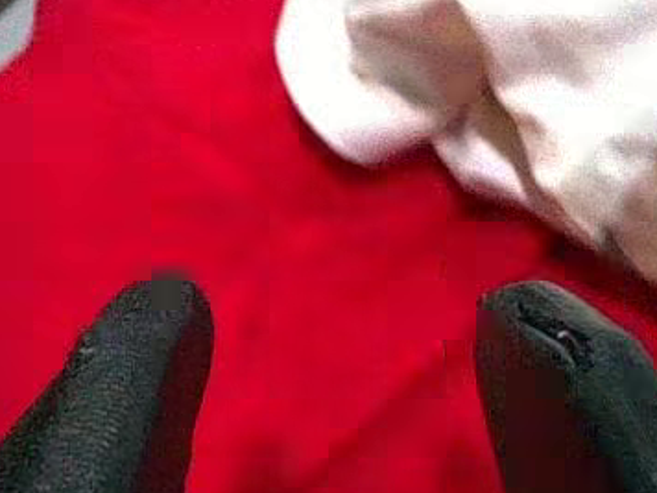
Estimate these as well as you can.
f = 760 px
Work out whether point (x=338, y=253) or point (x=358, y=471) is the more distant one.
Point (x=338, y=253)
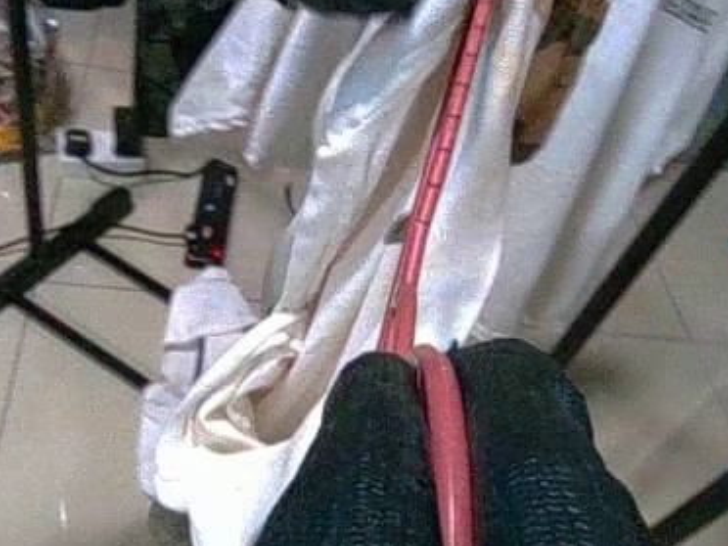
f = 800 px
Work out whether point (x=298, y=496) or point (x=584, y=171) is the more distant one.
Point (x=584, y=171)
